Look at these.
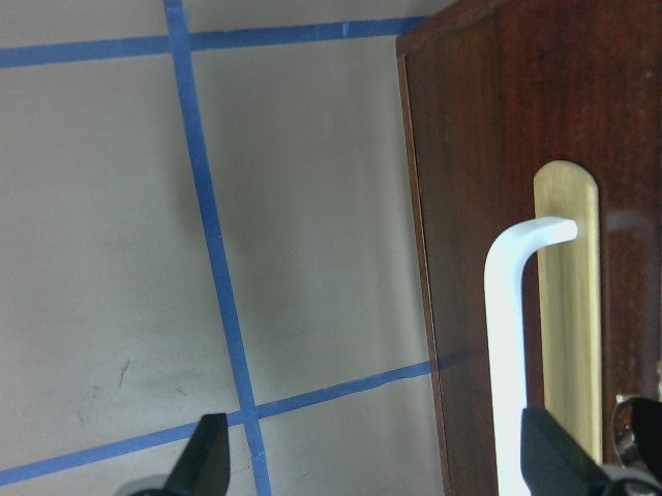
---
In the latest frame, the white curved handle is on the right.
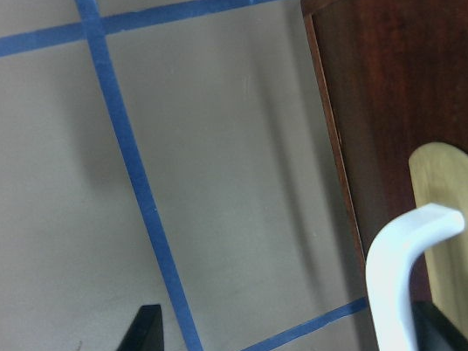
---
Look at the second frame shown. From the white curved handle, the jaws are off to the left as seen in the photo.
